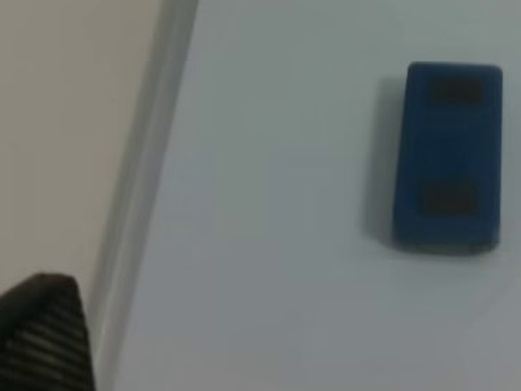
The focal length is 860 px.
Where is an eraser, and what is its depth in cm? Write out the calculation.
Location: (449, 155)
Edge pixels: (444, 253), (452, 63)
Size in pixels = √((452 - 444)² + (253 - 63)²) = 190 px
True size ≈ 10.9 cm
Distance from the camera = focal length × true size / size in pixels = 860 × 10.9 / 190 = 49.3 cm
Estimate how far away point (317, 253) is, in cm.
45.7
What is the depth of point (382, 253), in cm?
45.6
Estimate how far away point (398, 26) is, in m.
0.536
